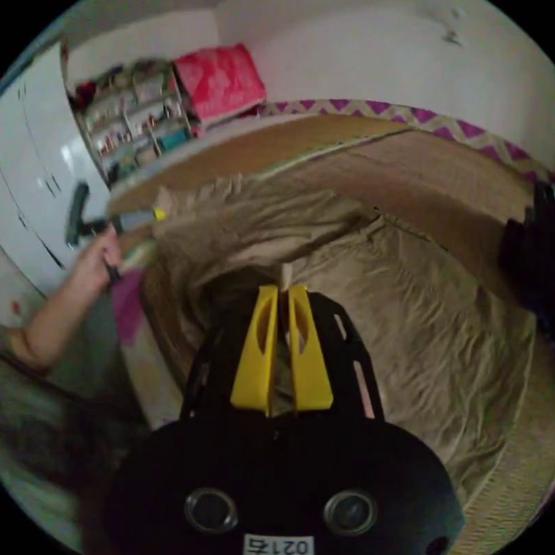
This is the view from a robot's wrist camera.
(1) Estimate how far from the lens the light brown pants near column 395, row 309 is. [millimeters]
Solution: The camera is 275 mm from the light brown pants near column 395, row 309.
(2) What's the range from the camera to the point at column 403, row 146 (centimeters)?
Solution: Estimated at 82 cm.
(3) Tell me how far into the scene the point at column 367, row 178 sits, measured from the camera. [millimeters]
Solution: About 590 mm from the camera.
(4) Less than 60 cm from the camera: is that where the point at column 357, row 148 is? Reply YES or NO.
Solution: NO.
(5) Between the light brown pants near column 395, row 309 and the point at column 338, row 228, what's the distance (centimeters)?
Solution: Best guess: 21 cm.
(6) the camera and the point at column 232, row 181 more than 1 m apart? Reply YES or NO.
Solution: NO.
